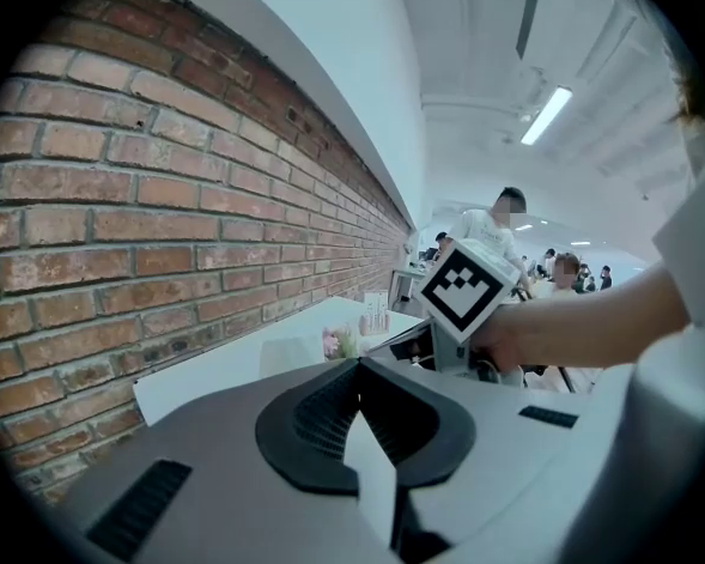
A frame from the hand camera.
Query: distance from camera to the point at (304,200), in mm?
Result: 540mm or so.
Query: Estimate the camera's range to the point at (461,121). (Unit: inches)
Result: It's about 74.6in away.
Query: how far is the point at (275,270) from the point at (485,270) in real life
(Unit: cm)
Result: Somewhere around 50.1cm.
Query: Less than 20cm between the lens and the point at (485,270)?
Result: yep
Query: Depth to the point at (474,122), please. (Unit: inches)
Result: Approximately 71.5in.
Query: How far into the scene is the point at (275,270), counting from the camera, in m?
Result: It's about 0.501m away.
